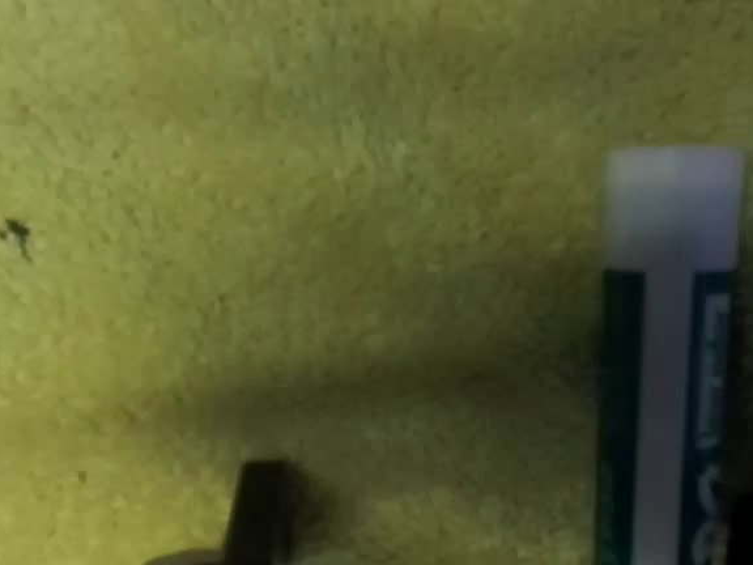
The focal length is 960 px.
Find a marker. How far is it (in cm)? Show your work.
Pixel: (675, 185)
Edge pixels: (599, 427), (722, 435)
Size in the image = √((722 - 599)² + (435 - 427)²) = 123 px
Physical size ≈ 1.7 cm
Distance from the camera = focal length × physical size / size in the image = 960 × 1.7 / 123 = 13.3 cm
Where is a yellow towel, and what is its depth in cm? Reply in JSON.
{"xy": [88, 211], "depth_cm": 15.5}
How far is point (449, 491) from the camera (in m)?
0.152
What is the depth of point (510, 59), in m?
0.138
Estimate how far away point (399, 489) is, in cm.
15.3
